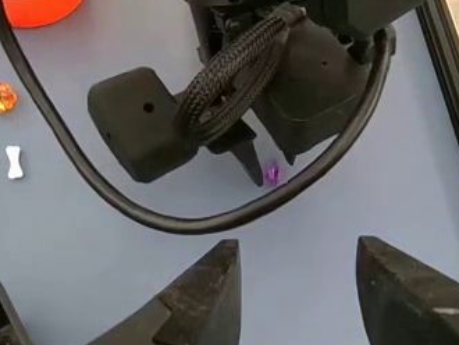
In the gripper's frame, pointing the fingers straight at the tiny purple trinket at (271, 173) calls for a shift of 0.005 metres to the right and 0.057 metres down.
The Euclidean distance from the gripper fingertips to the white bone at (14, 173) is 0.280 metres.
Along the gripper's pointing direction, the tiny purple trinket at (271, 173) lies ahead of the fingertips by 0.235 metres.
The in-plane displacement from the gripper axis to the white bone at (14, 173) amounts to 0.179 metres to the left and 0.048 metres down.
